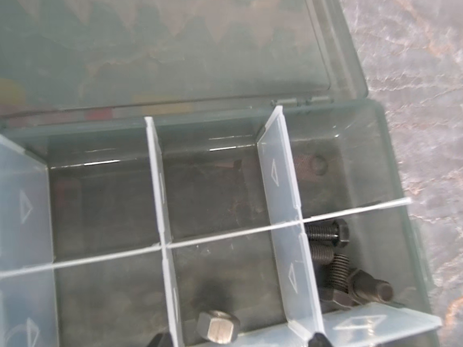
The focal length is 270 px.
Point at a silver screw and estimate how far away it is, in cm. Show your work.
Position in the image: (218, 326)
Opposite edges: (197, 321), (238, 333)
Apparent size = √((238 - 197)² + (333 - 321)²) = 43 px
Actual size ≈ 2.6 cm
Distance from the camera = focal length · actual size / apparent size = 270 · 2.6 / 43 = 16.3 cm
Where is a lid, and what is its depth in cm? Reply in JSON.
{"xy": [117, 37], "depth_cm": 20.4}
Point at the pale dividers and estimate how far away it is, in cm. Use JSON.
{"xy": [281, 196], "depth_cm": 16.7}
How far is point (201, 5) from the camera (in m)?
0.222
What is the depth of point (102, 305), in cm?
17.3
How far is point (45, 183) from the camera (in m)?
0.172
